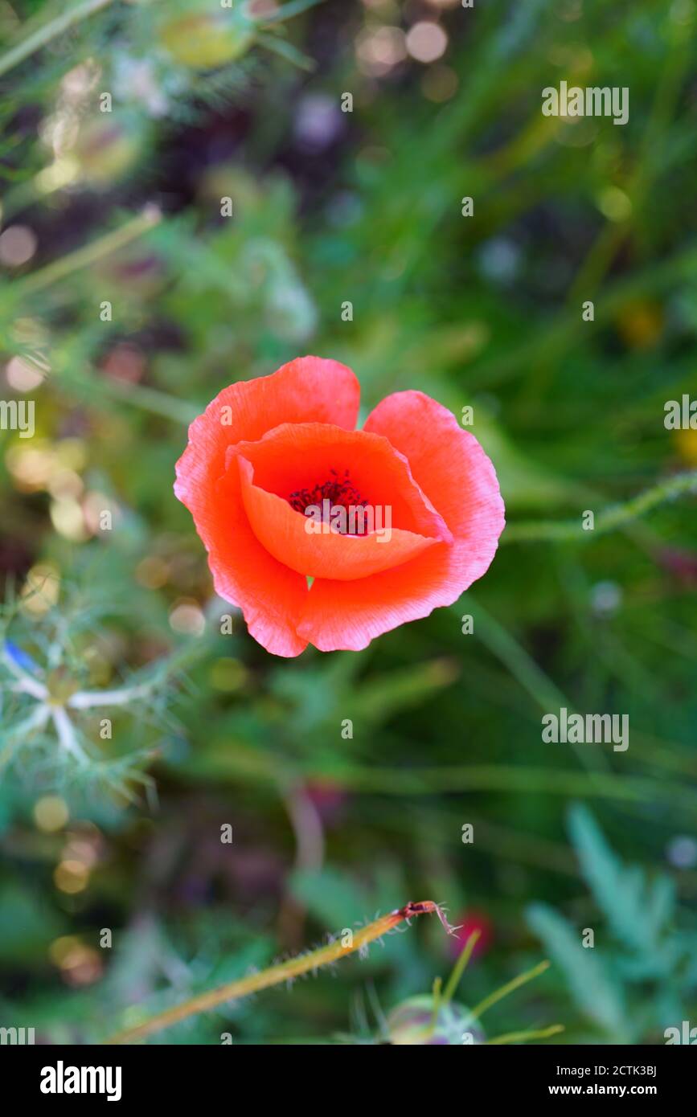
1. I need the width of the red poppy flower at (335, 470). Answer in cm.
6.3 centimetres.
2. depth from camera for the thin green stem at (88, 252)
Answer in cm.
38.2 centimetres.
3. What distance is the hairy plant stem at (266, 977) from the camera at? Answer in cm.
28.6 centimetres.
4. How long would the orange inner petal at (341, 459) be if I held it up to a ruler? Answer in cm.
4.5 centimetres.
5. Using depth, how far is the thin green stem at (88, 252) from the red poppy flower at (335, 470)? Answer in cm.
11.0 centimetres.
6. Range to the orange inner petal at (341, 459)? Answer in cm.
30.7 centimetres.
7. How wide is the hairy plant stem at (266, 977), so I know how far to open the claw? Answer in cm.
0.3 centimetres.
